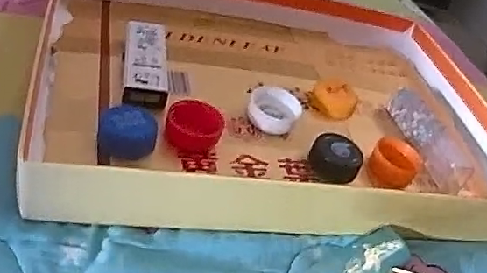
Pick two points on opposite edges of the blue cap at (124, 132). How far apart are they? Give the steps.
Real size ≈ 2.9 cm
Endpoints: (97, 132), (157, 132)
Apparent size = 157 - 97 = 60 px
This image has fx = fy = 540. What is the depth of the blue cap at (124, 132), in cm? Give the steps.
Depth = focal length × real size / apparent size = 540 × 2.9 / 60 = 26.1 cm
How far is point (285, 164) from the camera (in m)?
0.292
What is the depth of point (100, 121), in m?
0.267
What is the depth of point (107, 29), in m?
0.359
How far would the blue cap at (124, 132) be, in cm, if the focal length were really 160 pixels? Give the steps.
Depth = focal length × real size / apparent size = 160 × 2.9 / 60 = 7.7 cm
